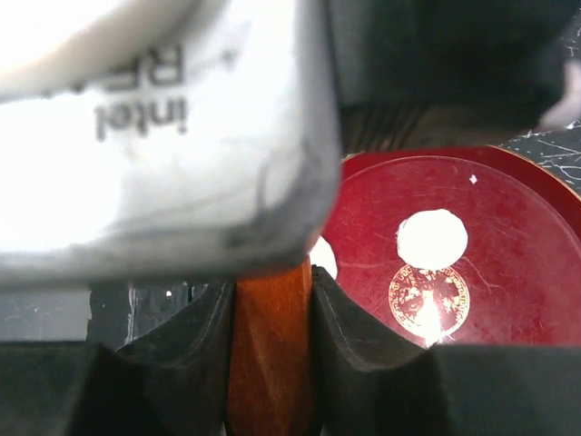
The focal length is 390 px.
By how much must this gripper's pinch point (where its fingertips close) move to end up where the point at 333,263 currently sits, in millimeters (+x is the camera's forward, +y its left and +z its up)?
(231, -53, -25)

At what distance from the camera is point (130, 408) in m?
0.043

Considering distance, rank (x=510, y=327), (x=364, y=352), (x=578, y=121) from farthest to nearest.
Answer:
(x=578, y=121) → (x=510, y=327) → (x=364, y=352)

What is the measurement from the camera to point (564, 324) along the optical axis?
33.5 cm

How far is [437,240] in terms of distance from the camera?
0.372 m

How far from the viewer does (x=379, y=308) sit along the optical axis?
36.7cm

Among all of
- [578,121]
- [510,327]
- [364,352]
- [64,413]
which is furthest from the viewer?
[578,121]

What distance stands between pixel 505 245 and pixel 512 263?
1.7 cm

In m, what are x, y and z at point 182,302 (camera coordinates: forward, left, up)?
(0.415, 0.115, -0.089)

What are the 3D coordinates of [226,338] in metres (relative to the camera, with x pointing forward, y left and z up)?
(0.096, 0.016, -0.029)

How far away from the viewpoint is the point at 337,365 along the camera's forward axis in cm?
6.8

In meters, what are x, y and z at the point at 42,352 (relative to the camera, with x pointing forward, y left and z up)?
(0.033, 0.021, -0.012)

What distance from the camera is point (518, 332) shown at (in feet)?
1.114

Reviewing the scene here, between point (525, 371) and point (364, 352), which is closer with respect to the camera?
point (525, 371)

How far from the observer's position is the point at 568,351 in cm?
3.5

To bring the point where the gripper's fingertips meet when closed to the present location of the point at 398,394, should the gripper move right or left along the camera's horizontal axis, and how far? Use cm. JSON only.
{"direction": "right", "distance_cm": 2.4}

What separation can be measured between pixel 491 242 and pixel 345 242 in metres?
0.133

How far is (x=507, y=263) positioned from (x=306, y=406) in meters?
0.317

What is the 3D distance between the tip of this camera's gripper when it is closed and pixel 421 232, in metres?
0.265

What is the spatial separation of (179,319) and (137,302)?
36.6cm

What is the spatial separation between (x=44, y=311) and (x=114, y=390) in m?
0.489

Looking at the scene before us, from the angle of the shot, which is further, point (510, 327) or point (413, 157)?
point (413, 157)

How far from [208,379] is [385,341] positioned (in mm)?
35

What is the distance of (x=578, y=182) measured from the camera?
0.366m

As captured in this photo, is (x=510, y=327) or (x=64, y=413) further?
(x=510, y=327)

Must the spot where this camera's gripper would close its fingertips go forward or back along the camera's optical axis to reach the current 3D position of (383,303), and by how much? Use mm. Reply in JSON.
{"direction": "forward", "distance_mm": 219}

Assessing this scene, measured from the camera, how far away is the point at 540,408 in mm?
31
